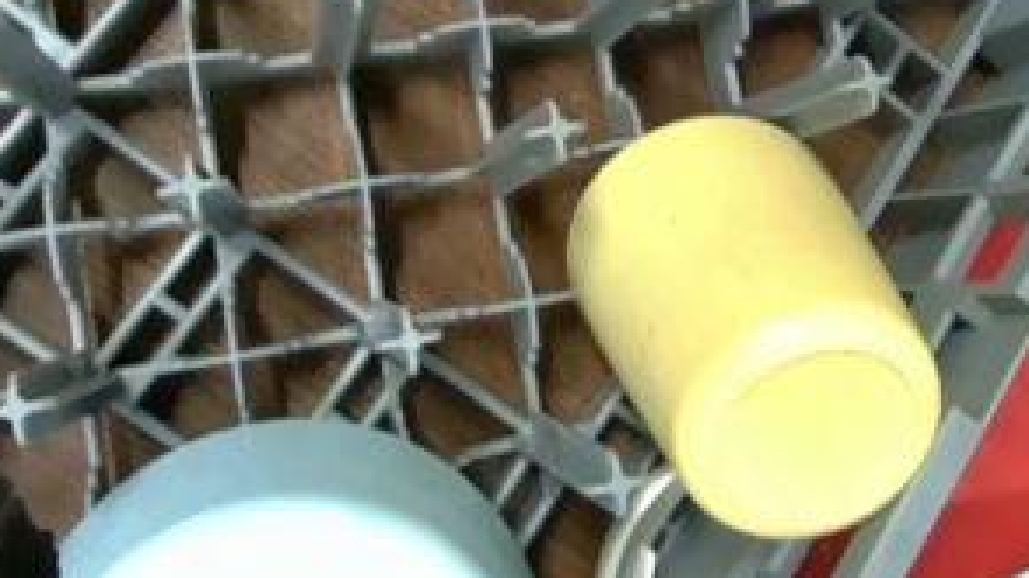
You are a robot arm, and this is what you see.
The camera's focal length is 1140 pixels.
How wide is the yellow cup, for grasping purposes?
a. 129 mm b. 60 mm c. 28 mm d. 13 mm
=> b
The yellow cup length?
a. 63 mm b. 99 mm c. 154 mm
=> b
